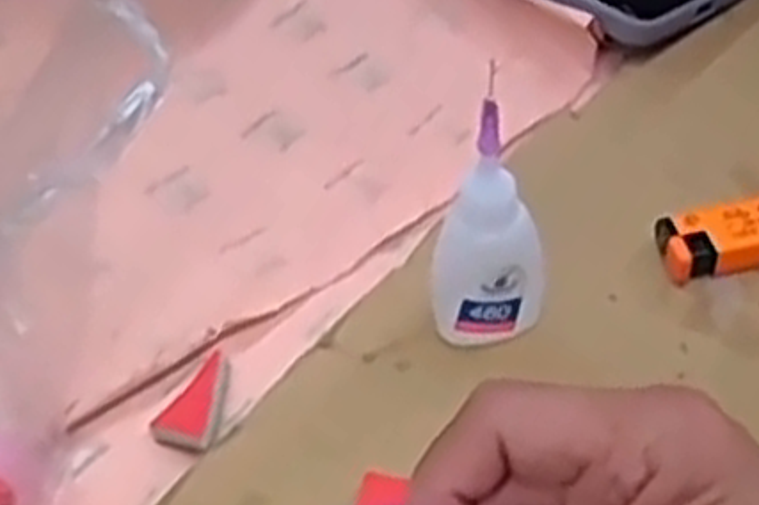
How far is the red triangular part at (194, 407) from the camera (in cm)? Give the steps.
Opposite edges: (226, 357), (155, 440)
Actual size ≈ 3.3 cm
Size in pixels = √((226 - 155)² + (440 - 357)²) = 109 px
Focal length ≈ 1340 px
Depth = focal length × actual size / size in pixels = 1340 × 3.3 / 109 = 40.6 cm
